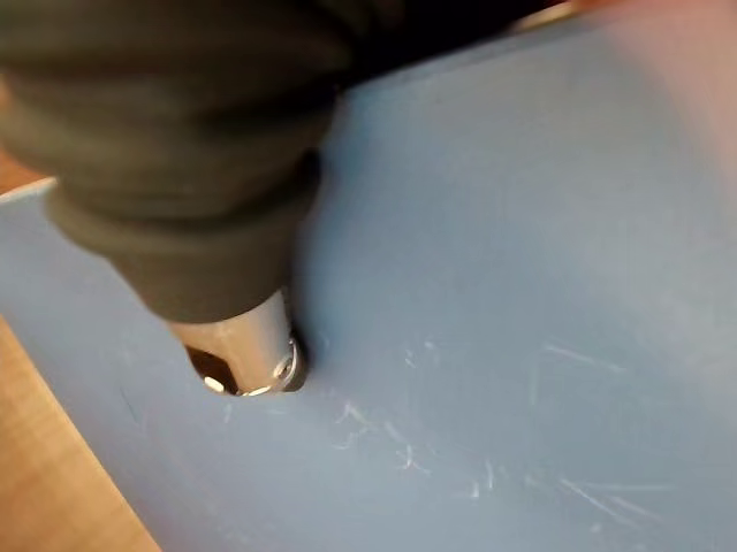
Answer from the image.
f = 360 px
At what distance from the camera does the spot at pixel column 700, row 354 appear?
around 6.1cm
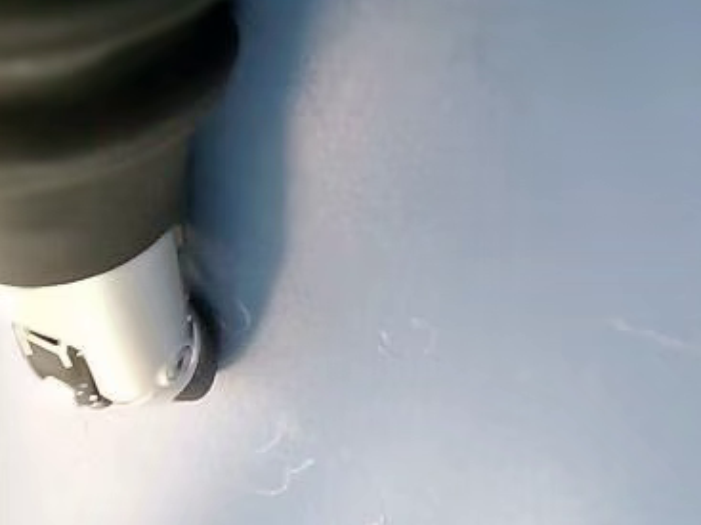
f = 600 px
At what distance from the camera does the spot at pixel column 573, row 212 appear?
around 7.1cm
